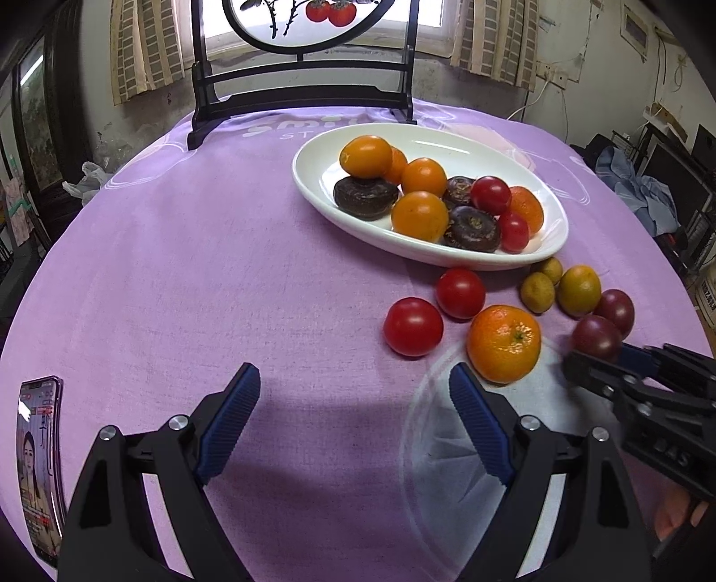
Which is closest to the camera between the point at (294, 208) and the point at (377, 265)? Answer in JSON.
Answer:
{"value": "point at (377, 265)"}
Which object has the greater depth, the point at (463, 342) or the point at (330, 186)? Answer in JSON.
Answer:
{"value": "point at (330, 186)"}
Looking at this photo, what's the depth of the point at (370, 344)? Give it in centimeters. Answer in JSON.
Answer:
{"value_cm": 14.5}
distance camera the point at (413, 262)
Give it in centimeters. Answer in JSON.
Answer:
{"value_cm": 18.3}
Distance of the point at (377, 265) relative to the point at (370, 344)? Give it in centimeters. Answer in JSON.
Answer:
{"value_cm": 5.8}
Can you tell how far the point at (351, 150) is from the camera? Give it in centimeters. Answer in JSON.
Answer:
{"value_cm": 17.5}
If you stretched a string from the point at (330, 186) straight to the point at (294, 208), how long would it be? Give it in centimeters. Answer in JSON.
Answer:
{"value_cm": 3.9}
